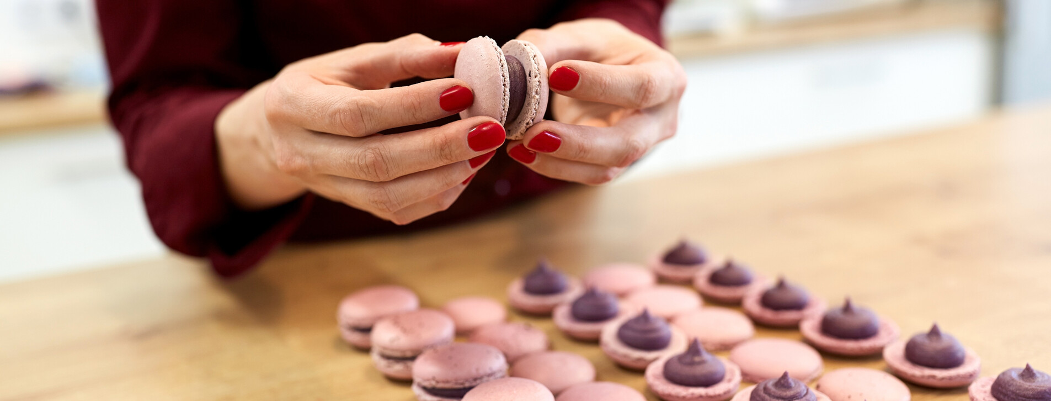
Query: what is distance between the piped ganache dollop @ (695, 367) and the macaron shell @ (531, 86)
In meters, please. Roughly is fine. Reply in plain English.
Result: The segment joining the piped ganache dollop @ (695, 367) and the macaron shell @ (531, 86) has a length of 0.14 meters.
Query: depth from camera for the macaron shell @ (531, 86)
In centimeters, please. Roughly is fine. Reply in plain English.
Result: The macaron shell @ (531, 86) lies at roughly 48 centimeters from the camera.
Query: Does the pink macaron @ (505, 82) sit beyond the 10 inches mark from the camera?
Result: yes
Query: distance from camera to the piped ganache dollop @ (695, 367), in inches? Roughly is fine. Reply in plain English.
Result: From the lens, the piped ganache dollop @ (695, 367) is about 19 inches away.
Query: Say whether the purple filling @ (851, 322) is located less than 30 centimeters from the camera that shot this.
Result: no
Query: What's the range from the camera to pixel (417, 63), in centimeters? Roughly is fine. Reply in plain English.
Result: The estimated depth of pixel (417, 63) from the camera is 49 centimeters.
